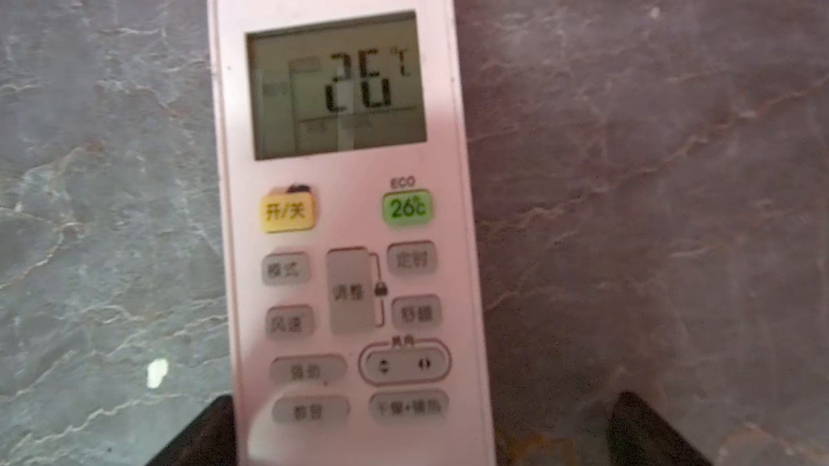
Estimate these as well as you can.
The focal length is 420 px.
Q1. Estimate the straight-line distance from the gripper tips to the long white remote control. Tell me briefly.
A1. Approximately 35 millimetres.

